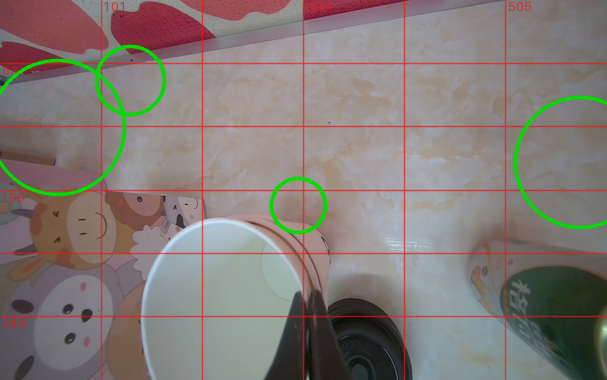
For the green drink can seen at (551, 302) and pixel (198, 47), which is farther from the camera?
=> Pixel (198, 47)
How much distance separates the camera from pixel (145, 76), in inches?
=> 13.7 inches
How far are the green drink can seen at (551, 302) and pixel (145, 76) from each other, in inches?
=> 19.8 inches
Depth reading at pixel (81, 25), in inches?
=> 13.5 inches
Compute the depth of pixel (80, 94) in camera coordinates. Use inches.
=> 15.2 inches
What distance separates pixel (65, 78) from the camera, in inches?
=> 16.0 inches
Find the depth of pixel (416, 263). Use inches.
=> 8.3 inches
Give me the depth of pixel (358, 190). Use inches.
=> 9.2 inches
